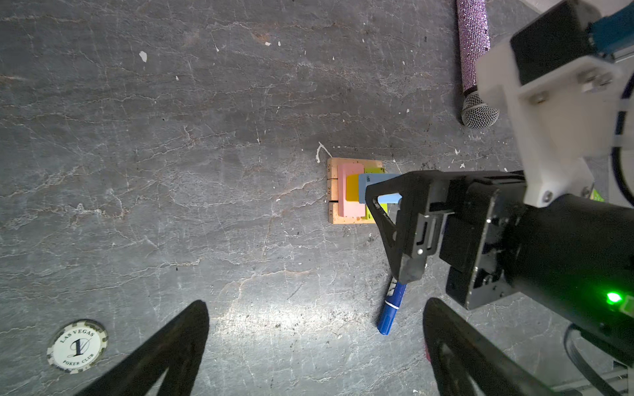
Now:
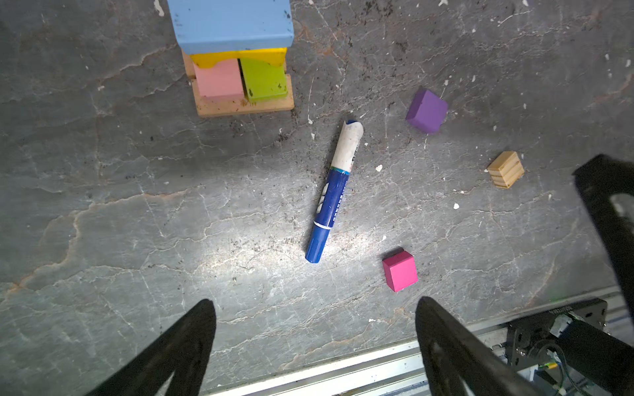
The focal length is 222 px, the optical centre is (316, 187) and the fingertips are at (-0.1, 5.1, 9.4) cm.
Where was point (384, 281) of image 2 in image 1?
[425, 356]
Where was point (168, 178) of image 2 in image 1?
[301, 260]
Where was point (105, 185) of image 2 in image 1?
[264, 262]
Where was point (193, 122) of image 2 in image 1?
[322, 225]
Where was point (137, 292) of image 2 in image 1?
[264, 347]
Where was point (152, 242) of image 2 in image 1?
[282, 307]
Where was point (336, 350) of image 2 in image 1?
out of view
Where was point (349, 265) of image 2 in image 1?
[403, 339]
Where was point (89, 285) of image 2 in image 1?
[235, 337]
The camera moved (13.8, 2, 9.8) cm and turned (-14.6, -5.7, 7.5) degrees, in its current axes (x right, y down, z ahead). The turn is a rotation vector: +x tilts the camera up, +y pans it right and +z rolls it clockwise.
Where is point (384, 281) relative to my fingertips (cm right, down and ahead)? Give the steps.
Match in image 1: (425, 356)
Lens distortion: small
With the camera's turn undone = (425, 356) rotated by (14.6, 5.7, -7.5) degrees = (453, 271)
Shift in x = 453 - 384 = 69 px
Pixels from centre = 453 - 316 = 137 px
Depth = (focal length * move right - pixels from centre * move ahead) / shift = (222 * 13.8 - 137 * 9.8) / 69 = (3063.6 - 1342.6) / 69 = 1721 / 69 = 24.9 cm
Right of the camera ≈ 7.7 cm
Down from the camera ≈ 9.9 cm
Offset = (right, down, depth) - fingertips = (7.7, 9.9, 24.9) - (-0.1, 5.1, 9.4) = (7.8, 4.8, 15.5) cm
Would the fingertips close on that exact spot? no
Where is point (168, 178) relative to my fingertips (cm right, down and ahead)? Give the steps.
Match in image 1: (301, 260)
Lens distortion: small
With the camera's turn undone = (301, 260) rotated by (14.6, 5.7, -7.5) degrees = (329, 201)
Shift in x = 329 - 168 = 161 px
Pixels from centre = 329 - 316 = 13 px
Depth = (focal length * move right - pixels from centre * move ahead) / shift = (222 * 13.8 - 13 * 9.8) / 161 = (3063.6 - 127.4) / 161 = 2936.2 / 161 = 18.2 cm
Right of the camera = (x - centre x) * depth / focal length = (168 - 316) * 18.2 / 222 = -12.1 cm
Down from the camera = (y - centre y) * depth / focal length = (178 - 187) * 18.2 / 222 = -0.7 cm
Offset = (right, down, depth) - fingertips = (-12.1, -0.7, 18.2) - (-0.1, 5.1, 9.4) = (-12.0, -5.8, 8.8) cm
Would the fingertips close on that exact spot? no
